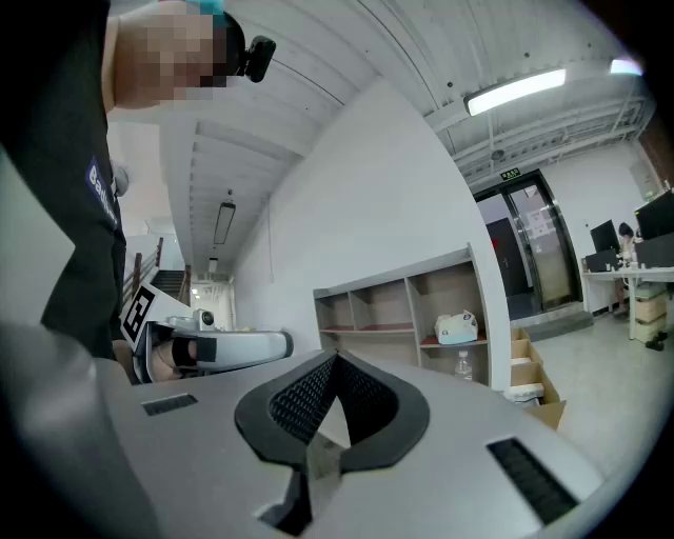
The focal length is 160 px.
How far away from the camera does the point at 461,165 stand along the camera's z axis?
168.0cm

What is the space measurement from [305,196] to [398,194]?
2.932ft

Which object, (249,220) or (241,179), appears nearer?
(241,179)

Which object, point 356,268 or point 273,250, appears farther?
point 273,250

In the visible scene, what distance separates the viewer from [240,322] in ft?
9.654

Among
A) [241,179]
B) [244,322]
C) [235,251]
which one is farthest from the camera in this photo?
[235,251]

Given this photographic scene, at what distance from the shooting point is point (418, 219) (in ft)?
2.185

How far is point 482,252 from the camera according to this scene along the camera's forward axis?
1.563 feet

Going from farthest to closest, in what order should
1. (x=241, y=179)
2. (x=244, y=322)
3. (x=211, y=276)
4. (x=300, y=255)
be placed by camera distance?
(x=211, y=276)
(x=244, y=322)
(x=241, y=179)
(x=300, y=255)

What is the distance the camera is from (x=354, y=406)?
3.24 inches

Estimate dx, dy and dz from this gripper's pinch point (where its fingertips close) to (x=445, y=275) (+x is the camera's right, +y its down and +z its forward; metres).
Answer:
(0.448, -0.026, 0.469)

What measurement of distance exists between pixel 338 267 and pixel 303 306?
50.0 cm

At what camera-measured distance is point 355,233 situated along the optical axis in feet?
3.047

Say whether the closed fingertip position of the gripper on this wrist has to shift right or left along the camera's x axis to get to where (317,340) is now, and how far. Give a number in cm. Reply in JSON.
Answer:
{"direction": "left", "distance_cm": 14.5}

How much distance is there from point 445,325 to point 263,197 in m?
2.419

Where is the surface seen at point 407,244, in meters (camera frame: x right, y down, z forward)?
(0.323, -0.112, 0.702)

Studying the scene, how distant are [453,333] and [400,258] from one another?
1.303ft

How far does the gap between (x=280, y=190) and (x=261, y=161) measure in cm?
40.2

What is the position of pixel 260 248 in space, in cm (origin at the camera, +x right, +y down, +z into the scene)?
(-109.6, -28.2, 212.5)

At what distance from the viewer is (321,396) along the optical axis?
86 mm

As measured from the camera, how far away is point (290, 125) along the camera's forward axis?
1.149 metres

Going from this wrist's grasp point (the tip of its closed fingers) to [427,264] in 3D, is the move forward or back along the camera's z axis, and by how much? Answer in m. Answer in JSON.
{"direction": "forward", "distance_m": 0.511}

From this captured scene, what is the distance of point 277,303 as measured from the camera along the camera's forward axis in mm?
1633

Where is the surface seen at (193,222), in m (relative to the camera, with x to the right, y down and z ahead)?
(-2.333, -0.746, 1.993)

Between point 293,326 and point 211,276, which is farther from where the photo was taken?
point 211,276

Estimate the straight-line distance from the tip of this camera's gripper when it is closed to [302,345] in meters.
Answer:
1.343

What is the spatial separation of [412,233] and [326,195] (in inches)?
28.83
